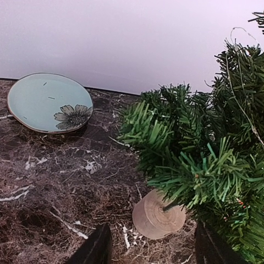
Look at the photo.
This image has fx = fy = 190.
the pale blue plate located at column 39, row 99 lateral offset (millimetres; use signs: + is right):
-249
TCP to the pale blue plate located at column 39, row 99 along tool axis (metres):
0.301
